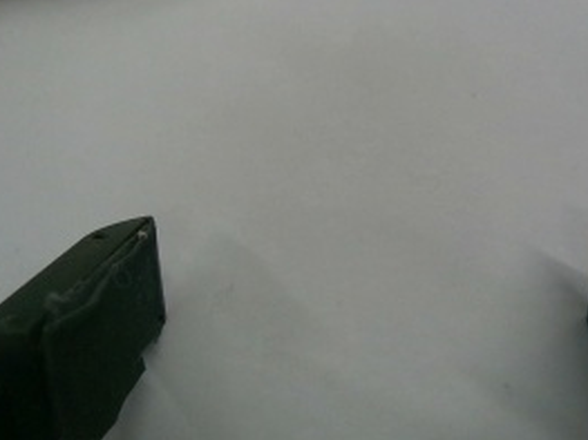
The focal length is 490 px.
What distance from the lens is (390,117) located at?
122mm

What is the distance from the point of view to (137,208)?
0.380 feet

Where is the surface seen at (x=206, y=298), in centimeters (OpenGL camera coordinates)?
(-1.8, -1.6, -10.5)

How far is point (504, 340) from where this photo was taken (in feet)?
0.313

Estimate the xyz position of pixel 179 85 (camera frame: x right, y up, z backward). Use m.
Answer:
(-0.030, 0.036, -0.131)

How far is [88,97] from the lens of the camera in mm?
132

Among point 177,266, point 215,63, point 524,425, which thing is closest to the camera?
point 524,425

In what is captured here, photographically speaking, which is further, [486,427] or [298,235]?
[298,235]

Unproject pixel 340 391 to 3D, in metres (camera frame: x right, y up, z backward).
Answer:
(0.009, -0.033, -0.094)

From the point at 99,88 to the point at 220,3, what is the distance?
4.4 cm

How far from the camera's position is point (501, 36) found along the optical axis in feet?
0.434

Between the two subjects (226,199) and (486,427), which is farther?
(226,199)

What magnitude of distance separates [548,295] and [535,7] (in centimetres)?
8.9

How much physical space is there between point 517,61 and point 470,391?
89 mm

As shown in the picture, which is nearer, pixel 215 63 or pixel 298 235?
pixel 298 235

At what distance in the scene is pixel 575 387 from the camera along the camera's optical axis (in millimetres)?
90

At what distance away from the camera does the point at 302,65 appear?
13.2 centimetres

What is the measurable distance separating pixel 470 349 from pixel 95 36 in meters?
0.129

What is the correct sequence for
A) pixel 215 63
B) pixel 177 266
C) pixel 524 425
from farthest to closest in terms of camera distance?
pixel 215 63, pixel 177 266, pixel 524 425

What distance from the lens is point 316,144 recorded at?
0.120 meters

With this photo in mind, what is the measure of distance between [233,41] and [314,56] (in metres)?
0.024

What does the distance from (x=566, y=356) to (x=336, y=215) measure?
2.20 inches

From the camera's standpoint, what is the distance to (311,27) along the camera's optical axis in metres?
0.138
